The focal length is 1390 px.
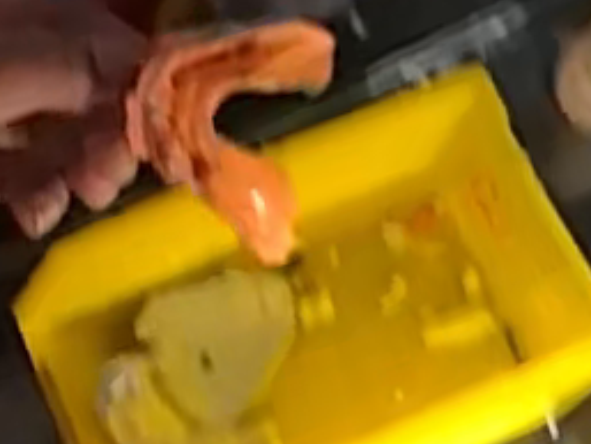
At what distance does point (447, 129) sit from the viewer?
1.502 ft

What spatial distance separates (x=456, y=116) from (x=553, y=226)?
4.9 cm

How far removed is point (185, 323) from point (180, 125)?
129 mm

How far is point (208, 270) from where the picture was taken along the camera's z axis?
479mm

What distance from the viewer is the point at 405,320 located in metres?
0.50

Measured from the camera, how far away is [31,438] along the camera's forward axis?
0.49 meters

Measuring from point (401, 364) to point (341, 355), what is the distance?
0.02m

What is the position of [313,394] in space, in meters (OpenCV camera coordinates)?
(0.006, 0.060, 0.492)

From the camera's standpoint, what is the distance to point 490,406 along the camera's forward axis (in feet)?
1.40

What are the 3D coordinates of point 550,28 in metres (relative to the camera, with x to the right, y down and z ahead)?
(0.101, -0.077, 0.561)

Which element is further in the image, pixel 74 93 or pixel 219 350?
pixel 219 350

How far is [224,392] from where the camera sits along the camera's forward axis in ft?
1.61

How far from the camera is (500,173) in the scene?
46.2cm

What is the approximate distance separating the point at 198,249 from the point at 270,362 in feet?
0.17

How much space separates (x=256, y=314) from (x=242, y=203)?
0.394ft

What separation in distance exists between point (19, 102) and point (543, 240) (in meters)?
0.19

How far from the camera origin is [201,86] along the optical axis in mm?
368

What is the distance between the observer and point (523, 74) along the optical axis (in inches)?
22.16

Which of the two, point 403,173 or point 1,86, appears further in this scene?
point 403,173

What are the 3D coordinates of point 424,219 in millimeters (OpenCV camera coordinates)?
(48, -1, 523)

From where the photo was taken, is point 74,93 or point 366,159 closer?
point 74,93
